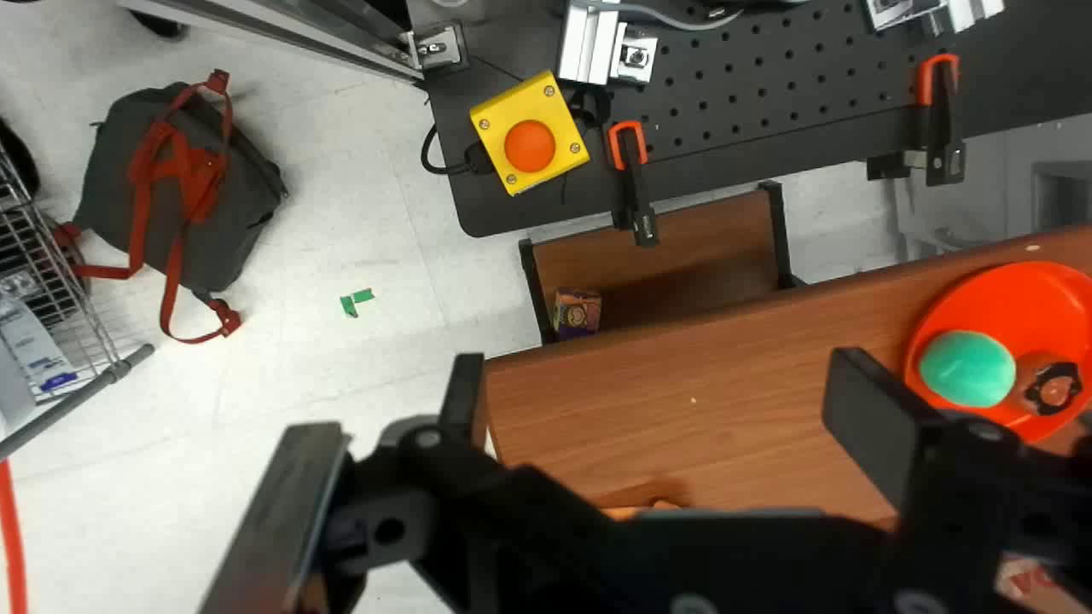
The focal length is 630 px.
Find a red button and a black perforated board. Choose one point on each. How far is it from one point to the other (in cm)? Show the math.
Red button: at (528, 133), depth ≈ 51.1 cm
Black perforated board: at (751, 76), depth ≈ 52.4 cm
Difference in the image plane ≈ 19.3 cm
Depth difference = 52.4 - 51.1 = 1.3 cm
Straight-line distance = √(difference in the image plane² + depth difference²) = √(19.3² + 1.3²) = 19.3 cm
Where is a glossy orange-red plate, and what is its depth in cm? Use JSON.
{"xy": [1019, 294], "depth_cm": 55.6}
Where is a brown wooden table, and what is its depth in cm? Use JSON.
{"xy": [682, 383], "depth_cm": 57.1}
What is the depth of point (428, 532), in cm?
11.5
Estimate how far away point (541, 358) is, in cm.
56.2
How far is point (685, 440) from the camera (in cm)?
58.9
